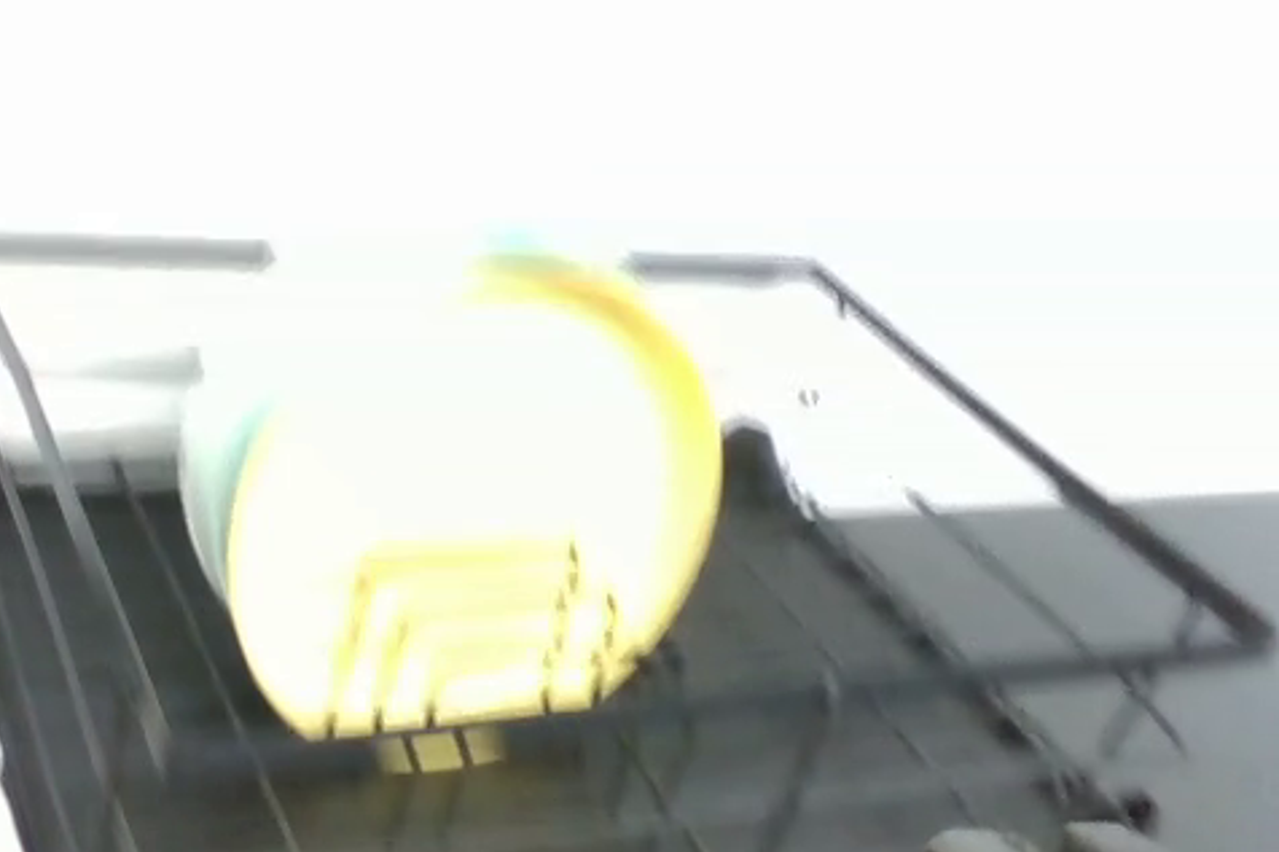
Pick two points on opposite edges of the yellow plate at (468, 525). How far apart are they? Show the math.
True size ~ 20.4 cm
Opposite edges: (254, 671), (699, 380)
Size in pixels = sqrt((699 - 254)**2 + (671 - 380)**2) = 532 px
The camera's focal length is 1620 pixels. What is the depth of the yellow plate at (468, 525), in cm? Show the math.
Depth = focal length * true size / size in pixels = 1620 * 20.4 / 532 = 62.1 cm
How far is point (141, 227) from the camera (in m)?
0.681
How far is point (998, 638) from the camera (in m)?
0.834
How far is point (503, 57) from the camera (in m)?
0.697
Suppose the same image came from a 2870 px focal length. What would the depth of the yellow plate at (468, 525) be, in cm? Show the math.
Depth = focal length * true size / size in pixels = 2870 * 20.4 / 532 = 110.1 cm
